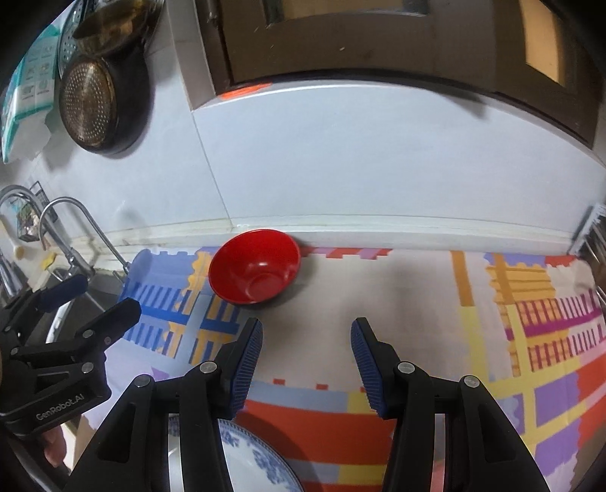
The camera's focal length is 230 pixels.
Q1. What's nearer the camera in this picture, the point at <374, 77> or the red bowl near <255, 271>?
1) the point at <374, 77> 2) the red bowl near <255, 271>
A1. 1)

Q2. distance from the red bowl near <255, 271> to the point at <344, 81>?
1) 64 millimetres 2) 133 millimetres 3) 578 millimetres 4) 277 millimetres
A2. 4)

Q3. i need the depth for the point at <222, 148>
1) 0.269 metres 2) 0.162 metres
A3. 1)

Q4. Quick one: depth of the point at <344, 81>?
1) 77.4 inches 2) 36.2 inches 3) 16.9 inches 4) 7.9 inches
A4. 4)

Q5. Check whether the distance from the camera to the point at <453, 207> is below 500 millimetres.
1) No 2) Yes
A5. 2)

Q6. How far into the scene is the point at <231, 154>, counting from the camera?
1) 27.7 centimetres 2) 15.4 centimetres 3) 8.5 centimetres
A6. 1)

